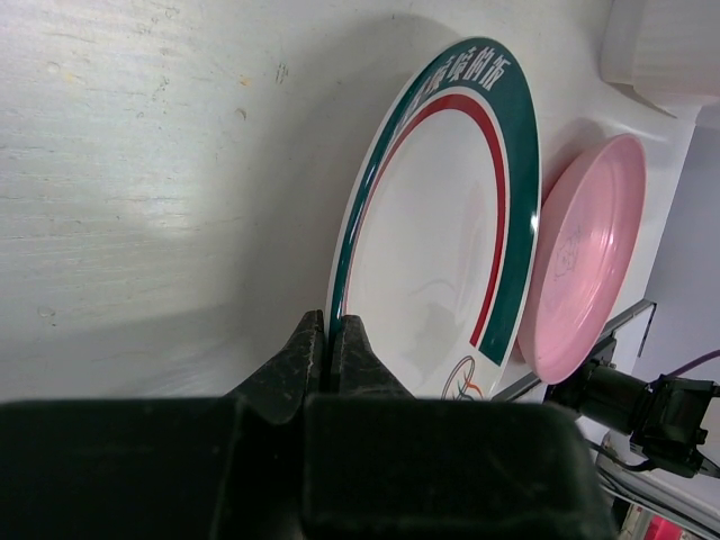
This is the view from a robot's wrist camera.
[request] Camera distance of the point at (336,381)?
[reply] 89 millimetres.
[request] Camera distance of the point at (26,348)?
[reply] 108 millimetres.
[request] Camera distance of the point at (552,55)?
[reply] 252 millimetres.
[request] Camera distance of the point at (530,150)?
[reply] 226 millimetres.
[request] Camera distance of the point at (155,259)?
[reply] 126 millimetres.
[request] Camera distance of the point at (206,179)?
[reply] 130 millimetres.
